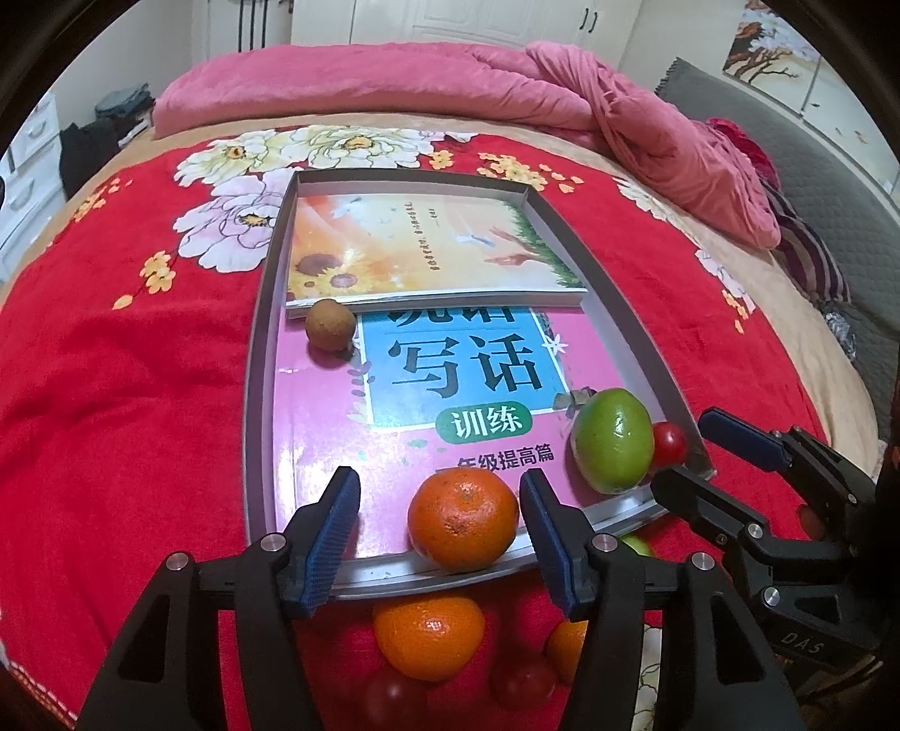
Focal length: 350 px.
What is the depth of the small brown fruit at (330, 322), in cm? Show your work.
Actual size ≈ 2.5 cm
Edges: (321, 349), (338, 302)
Apparent size = sqrt((338 - 321)^2 + (349 - 302)^2) = 50 px
Depth = focal length * actual size / apparent size = 350 * 2.5 / 50 = 17.5 cm
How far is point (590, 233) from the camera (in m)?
0.299
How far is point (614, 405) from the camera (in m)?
0.150
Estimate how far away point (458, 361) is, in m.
0.189
